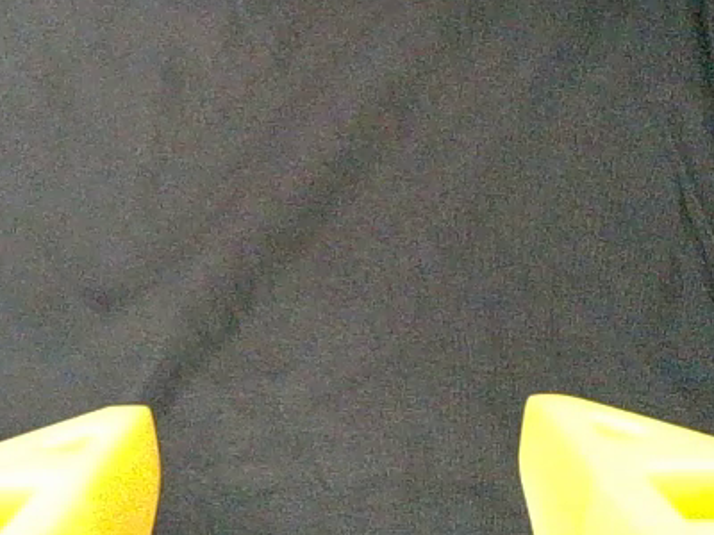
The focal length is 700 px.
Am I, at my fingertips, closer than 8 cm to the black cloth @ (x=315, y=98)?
no
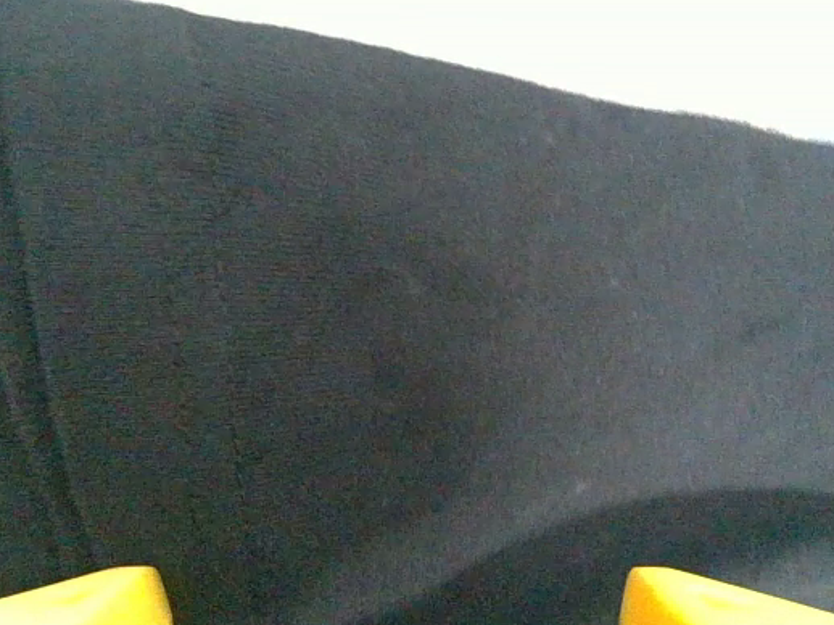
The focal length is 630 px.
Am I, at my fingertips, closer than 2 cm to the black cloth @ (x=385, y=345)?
no
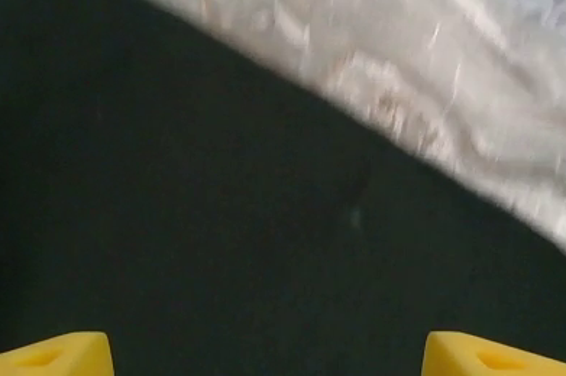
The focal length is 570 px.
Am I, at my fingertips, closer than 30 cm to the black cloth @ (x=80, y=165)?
yes
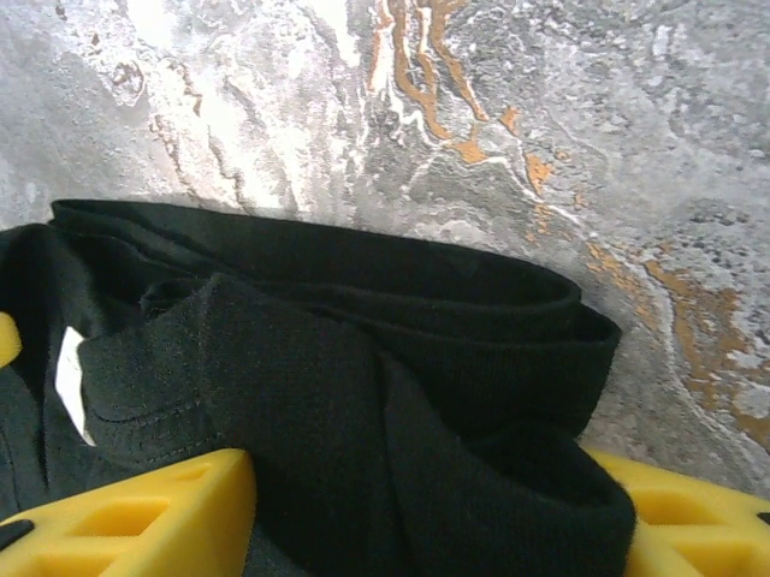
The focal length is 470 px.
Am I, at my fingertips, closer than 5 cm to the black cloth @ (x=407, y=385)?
yes
